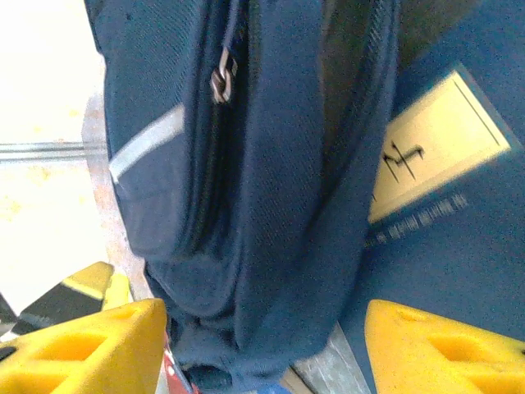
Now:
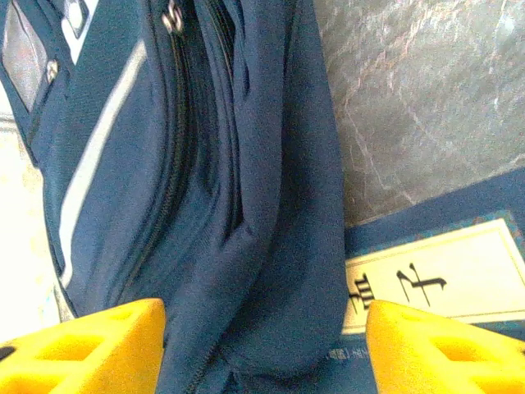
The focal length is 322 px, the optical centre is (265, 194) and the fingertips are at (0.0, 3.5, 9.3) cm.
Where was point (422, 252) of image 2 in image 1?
[398, 128]
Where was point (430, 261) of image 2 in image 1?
[406, 134]
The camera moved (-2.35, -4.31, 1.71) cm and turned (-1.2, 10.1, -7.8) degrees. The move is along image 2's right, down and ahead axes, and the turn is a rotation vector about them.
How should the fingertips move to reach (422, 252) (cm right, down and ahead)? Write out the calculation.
Same point in image 1: (398, 128)
Lens distortion: small
Without the rotation = (398, 128) rotated by (1.2, -10.1, 7.8) degrees = (344, 139)
Shift in y = 139 - 252 = -113 px
Pixels from centre = 139 - 194 = -55 px
Depth = (focal length · move down - pixels from centre · move ahead) / shift = (322 · (-4.31) - (-55) · 1.71) / (-113) = (-1387.82 - (-94.05)) / (-113) = -1293.77 / (-113) = 11.4 cm
Right of the camera = (x - centre x) · depth / focal length = (422 - 265) · 11.4 / 322 = 5.6 cm
Down from the camera = (y - centre y) · depth / focal length = (252 - 194) · 11.4 / 322 = 2.1 cm
From the fingertips = (right, down, depth) - fingertips = (5.6, 2.1, 11.4) - (0.0, 3.5, 9.3) = (5.6, -1.4, 2.1) cm
Between the fingers? no
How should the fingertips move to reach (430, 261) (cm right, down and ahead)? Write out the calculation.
Same point in image 1: (406, 134)
Lens distortion: small
Without the rotation = (406, 134) rotated by (1.2, -10.1, 7.8) degrees = (350, 146)
Shift in y = 146 - 261 = -115 px
Pixels from centre = 146 - 194 = -48 px
Depth = (focal length · move down - pixels from centre · move ahead) / shift = (322 · (-4.31) - (-48) · 1.71) / (-115) = (-1387.82 - (-82.08)) / (-115) = -1305.74 / (-115) = 11.4 cm
Right of the camera = (x - centre x) · depth / focal length = (430 - 265) · 11.4 / 322 = 5.8 cm
Down from the camera = (y - centre y) · depth / focal length = (261 - 194) · 11.4 / 322 = 2.4 cm
From the fingertips = (right, down, depth) - fingertips = (5.8, 2.4, 11.4) - (0.0, 3.5, 9.3) = (5.8, -1.1, 2.1) cm
Between the fingers? no
